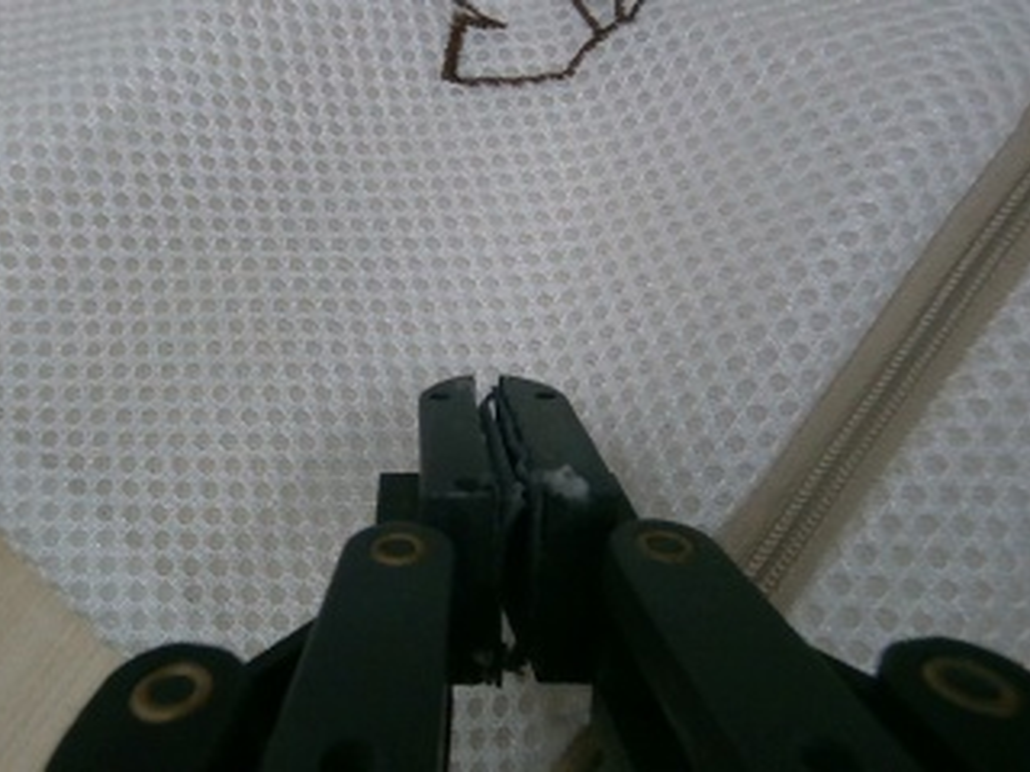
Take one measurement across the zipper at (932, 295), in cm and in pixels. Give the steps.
True span ~ 1.5 cm
Endpoints: (908, 278), (979, 328)
Apparent span = sqrt((979 - 908)**2 + (328 - 278)**2) = 87 px
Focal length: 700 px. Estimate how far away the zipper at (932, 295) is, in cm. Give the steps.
Depth = focal length * true span / apparent span = 700 * 1.5 / 87 = 12.1 cm
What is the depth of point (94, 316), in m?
0.150
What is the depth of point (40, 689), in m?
0.135
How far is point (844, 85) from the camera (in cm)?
14.1
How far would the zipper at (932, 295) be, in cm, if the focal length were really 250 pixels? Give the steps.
Depth = focal length * true span / apparent span = 250 * 1.5 / 87 = 4.3 cm
